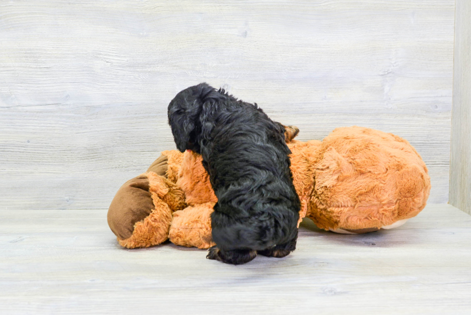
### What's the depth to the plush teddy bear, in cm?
About 84.4 cm.

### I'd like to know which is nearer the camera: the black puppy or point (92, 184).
The black puppy.

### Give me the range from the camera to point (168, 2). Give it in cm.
About 97.1 cm.

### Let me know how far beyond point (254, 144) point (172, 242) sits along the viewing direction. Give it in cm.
About 12.2 cm.

